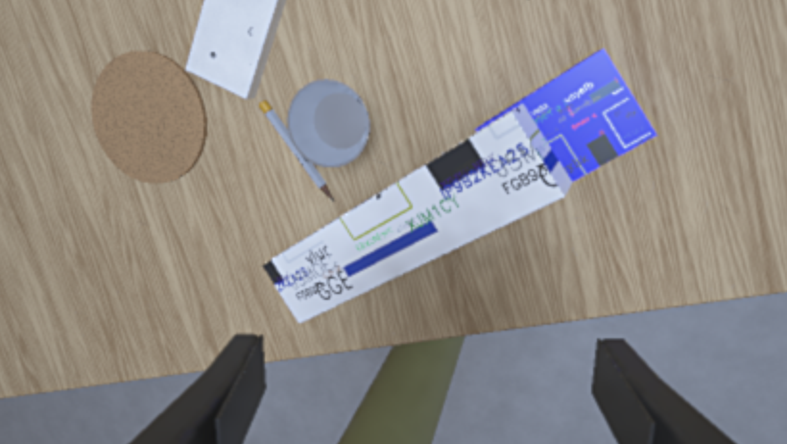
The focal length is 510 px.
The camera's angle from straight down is 23 degrees.
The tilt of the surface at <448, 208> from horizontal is 14 degrees.
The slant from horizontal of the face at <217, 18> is 0 degrees.
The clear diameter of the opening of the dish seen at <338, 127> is 54 millimetres.
